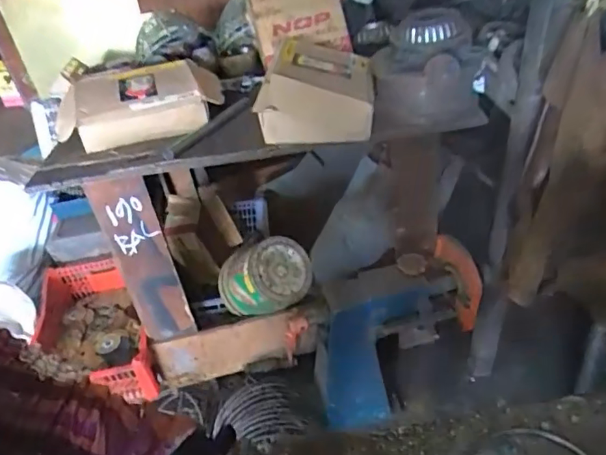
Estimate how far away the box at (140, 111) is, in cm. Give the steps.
Edges: (55, 121), (222, 87)
Actual size ≈ 38.1 cm
Size in the image = √((222 − 55)² + (121 − 87)²) = 170 px
Focal length ≈ 500 px
Depth = focal length × actual size / size in the image = 500 × 38.1 / 170 = 112.1 cm
